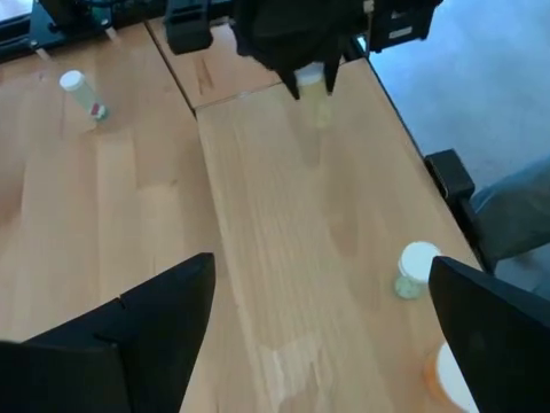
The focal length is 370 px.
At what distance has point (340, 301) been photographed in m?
0.29

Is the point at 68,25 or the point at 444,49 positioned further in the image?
the point at 444,49

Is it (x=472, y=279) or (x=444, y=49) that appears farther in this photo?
(x=444, y=49)

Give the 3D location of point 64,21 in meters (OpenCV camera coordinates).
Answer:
(-0.308, -0.272, 0.554)

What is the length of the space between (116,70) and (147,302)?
21.59 inches

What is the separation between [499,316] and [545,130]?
5.025 feet

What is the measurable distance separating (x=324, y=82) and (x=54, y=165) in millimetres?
360

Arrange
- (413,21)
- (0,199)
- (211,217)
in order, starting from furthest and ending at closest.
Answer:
(413,21)
(0,199)
(211,217)

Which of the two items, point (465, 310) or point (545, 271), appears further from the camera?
point (545, 271)

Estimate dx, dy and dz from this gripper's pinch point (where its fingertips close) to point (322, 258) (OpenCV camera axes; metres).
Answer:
(0.026, 0.024, 0.204)

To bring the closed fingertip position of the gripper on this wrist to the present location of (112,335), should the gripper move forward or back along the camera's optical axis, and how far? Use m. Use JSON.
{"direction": "back", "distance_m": 0.046}

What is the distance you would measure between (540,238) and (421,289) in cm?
61.1

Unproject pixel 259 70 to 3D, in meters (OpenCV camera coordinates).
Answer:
(-0.020, -0.180, 0.494)

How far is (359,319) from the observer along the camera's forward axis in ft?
0.94

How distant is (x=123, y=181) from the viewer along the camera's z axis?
442 millimetres

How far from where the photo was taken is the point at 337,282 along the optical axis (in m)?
0.30

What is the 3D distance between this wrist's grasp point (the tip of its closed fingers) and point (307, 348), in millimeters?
195

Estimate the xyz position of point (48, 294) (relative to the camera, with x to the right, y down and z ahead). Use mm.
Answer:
(-234, 91, 389)

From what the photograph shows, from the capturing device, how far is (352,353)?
10.81 inches

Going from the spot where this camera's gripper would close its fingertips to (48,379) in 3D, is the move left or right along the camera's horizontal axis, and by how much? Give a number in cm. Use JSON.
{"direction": "left", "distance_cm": 4.2}

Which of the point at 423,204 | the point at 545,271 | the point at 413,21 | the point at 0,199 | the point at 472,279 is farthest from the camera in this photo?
the point at 545,271

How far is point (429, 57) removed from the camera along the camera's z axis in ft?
5.00

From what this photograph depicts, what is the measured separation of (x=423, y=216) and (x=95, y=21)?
21.35 inches

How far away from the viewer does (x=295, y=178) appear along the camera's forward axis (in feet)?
1.16

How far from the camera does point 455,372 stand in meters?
0.20

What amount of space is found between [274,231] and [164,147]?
206 mm

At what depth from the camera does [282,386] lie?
0.27m
